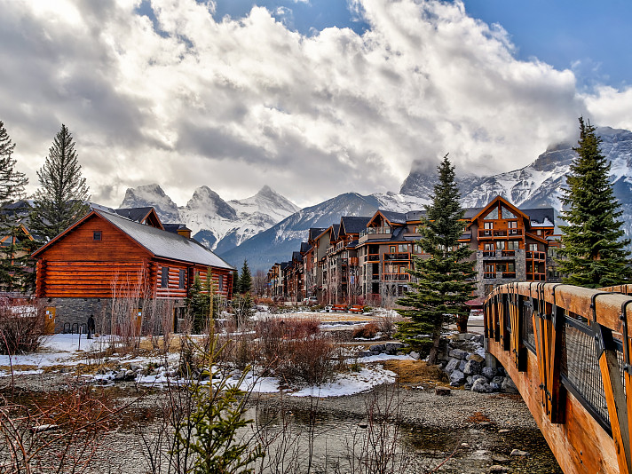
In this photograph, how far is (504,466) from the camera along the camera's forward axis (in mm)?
8293

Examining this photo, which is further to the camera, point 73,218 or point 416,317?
point 73,218

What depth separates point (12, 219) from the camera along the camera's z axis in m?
34.0

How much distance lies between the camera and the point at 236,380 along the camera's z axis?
626 inches

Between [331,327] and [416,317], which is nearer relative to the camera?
[416,317]

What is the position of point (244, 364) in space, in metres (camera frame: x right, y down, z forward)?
(-2.79, 4.98, 17.23)

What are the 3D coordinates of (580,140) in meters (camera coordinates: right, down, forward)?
(14.50, -5.28, 24.37)

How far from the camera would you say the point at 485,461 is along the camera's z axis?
28.2 ft

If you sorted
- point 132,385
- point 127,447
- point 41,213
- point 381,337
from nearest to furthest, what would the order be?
point 127,447, point 132,385, point 381,337, point 41,213

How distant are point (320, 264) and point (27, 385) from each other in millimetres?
65459

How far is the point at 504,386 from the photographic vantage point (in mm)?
14783

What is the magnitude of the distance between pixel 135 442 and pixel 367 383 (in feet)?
28.8

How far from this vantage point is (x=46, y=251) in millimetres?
27073

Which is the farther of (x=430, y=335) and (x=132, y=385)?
(x=430, y=335)

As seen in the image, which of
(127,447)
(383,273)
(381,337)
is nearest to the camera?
(127,447)

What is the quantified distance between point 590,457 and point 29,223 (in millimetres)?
45250

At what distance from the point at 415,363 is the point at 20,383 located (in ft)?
48.8

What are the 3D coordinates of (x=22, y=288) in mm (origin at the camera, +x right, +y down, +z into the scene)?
(-23607, 4188, 35376)

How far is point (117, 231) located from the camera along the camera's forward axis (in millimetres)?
26578

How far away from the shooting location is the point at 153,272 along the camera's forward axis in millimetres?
26470

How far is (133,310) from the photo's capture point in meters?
21.2

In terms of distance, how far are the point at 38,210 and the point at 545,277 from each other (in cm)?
5787

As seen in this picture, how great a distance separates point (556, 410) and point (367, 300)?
49.2 metres
